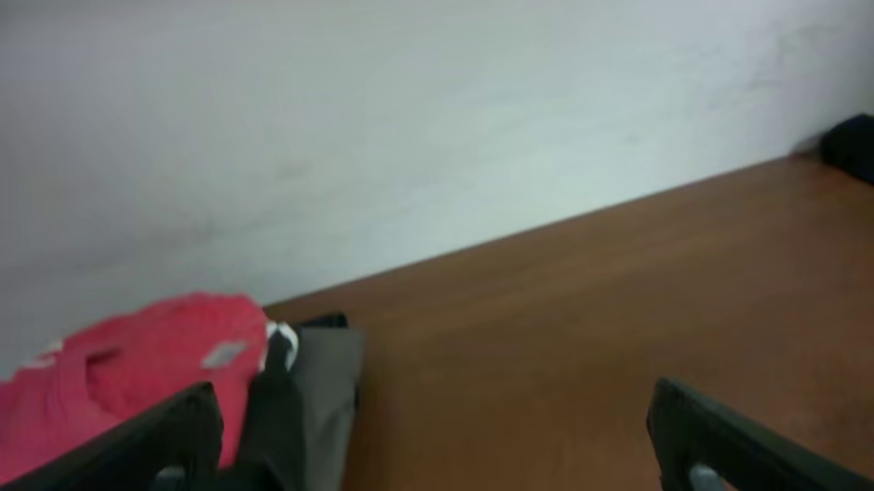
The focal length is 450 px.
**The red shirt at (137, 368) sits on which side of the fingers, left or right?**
left

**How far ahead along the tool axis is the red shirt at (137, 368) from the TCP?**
0.169 meters

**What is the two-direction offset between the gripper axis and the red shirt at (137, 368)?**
0.213 meters left; 0.143 meters down

